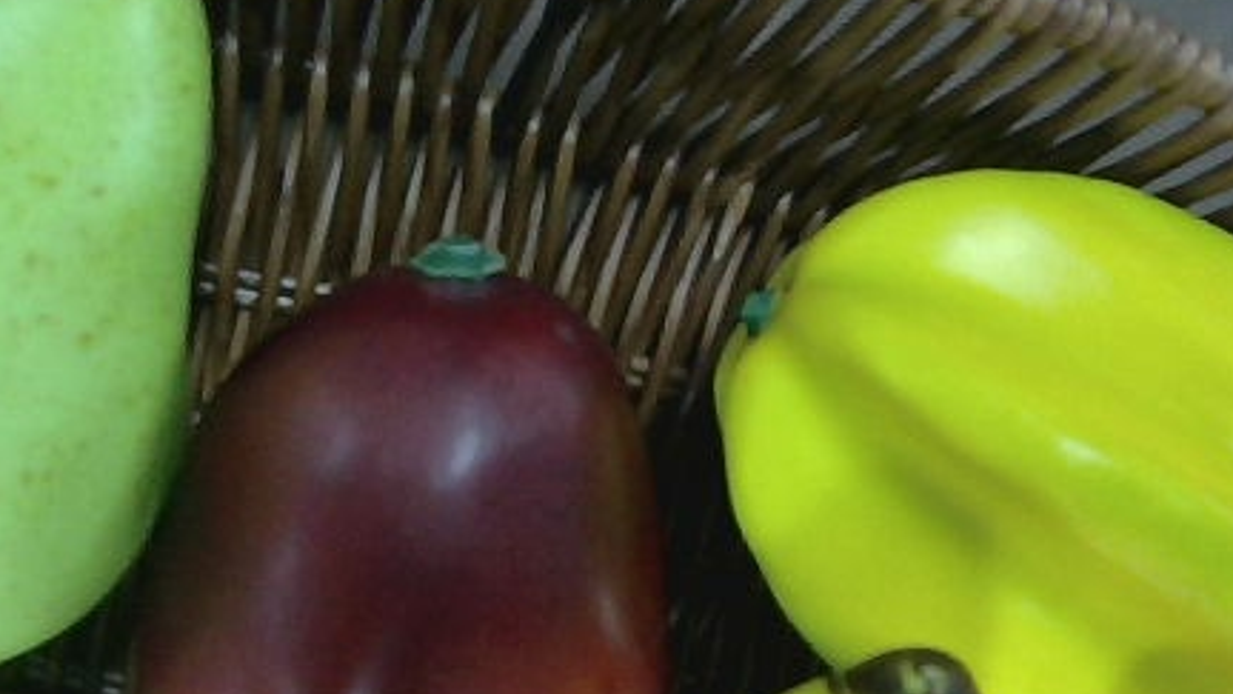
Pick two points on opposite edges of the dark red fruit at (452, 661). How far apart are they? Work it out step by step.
Actual size ~ 6.1 cm
Endpoints: (138, 661), (663, 661)
Size in pixels = 663 - 138 = 525 px
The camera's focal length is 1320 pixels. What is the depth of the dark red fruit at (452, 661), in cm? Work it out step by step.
Depth = focal length * actual size / size in pixels = 1320 * 6.1 / 525 = 15.3 cm
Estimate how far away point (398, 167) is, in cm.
17.8
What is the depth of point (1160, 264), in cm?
15.0
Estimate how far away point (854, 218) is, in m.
0.158
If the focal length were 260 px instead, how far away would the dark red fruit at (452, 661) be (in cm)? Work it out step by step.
Depth = focal length * actual size / size in pixels = 260 * 6.1 / 525 = 3.0 cm
